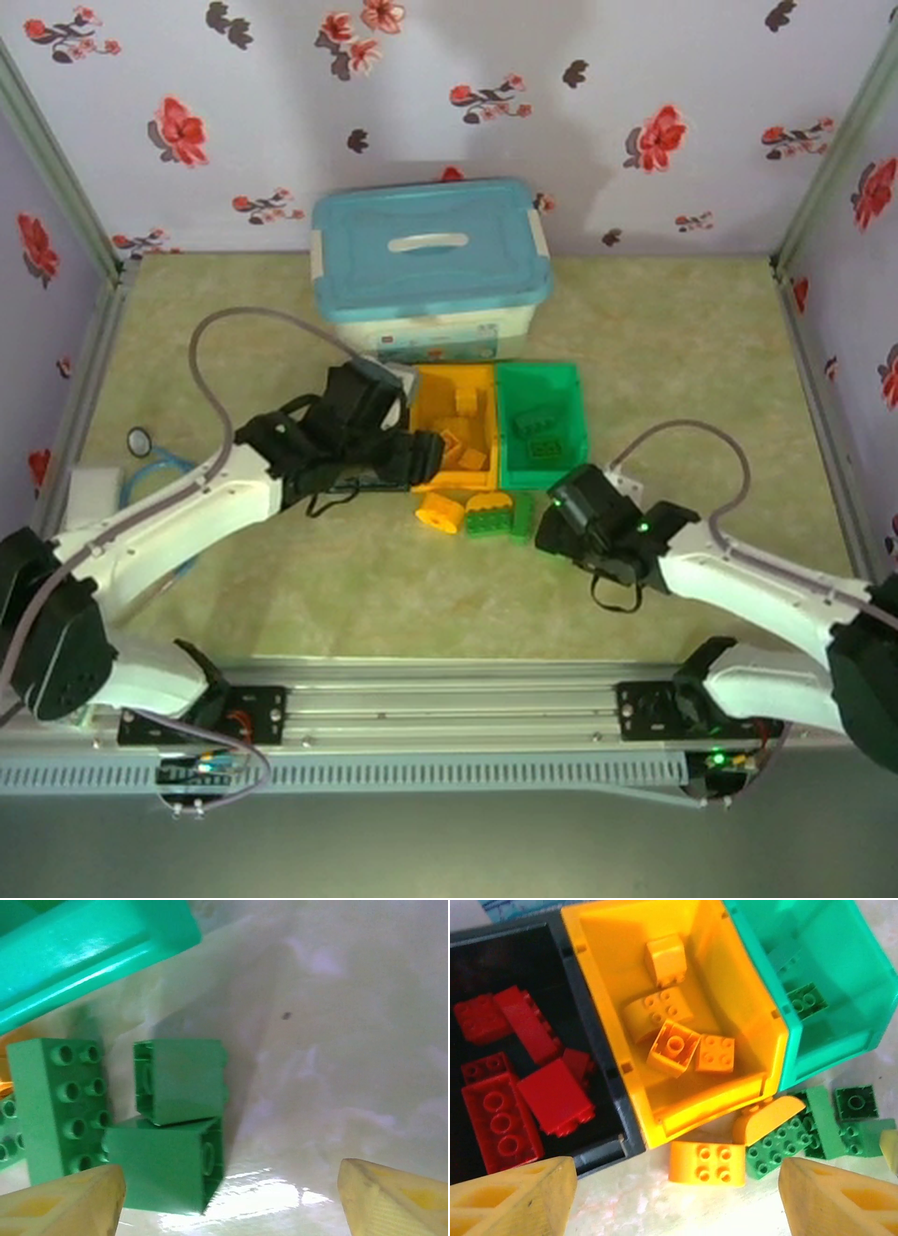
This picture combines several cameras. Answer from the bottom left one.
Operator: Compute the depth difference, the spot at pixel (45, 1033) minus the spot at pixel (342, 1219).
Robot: 3 cm
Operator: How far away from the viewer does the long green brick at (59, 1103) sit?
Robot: 11 cm
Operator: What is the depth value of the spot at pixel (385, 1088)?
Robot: 11 cm
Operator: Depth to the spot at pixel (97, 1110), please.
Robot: 13 cm
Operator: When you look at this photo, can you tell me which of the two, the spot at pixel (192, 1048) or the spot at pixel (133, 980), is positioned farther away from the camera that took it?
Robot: the spot at pixel (133, 980)
